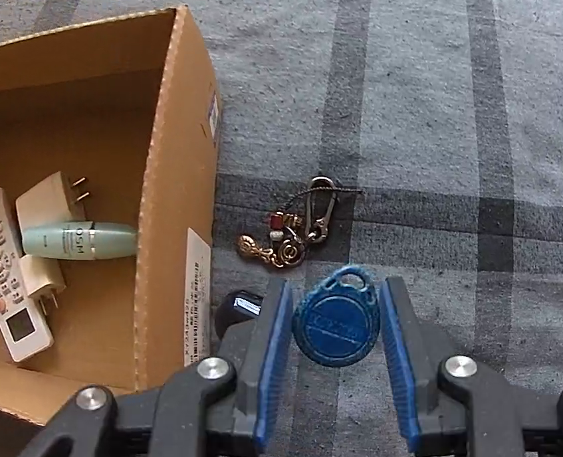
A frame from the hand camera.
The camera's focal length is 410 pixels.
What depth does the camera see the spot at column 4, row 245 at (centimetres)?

27.2 centimetres

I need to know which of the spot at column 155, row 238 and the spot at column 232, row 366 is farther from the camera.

The spot at column 155, row 238

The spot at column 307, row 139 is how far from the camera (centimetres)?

28.9 centimetres

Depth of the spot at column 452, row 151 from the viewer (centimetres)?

27.7 centimetres

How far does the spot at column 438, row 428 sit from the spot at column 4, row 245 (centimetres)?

32.4 centimetres

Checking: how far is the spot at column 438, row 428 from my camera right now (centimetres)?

6.5 centimetres

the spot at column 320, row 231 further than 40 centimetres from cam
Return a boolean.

False

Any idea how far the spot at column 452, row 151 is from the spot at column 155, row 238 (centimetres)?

21.7 centimetres

